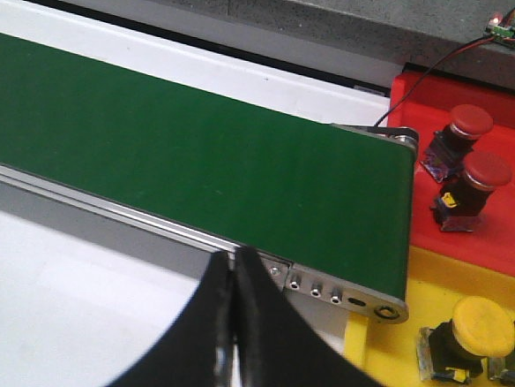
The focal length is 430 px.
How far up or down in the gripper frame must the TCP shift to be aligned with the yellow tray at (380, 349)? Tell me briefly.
About 178 mm down.
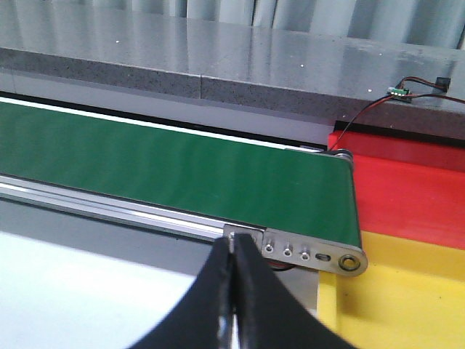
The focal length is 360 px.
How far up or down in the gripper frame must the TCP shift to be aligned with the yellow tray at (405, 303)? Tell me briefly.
About 156 mm down.
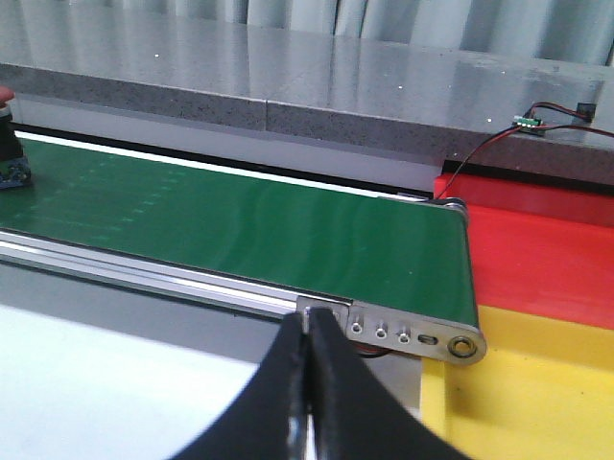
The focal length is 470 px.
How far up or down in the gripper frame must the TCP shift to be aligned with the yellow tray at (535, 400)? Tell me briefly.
About 156 mm down.
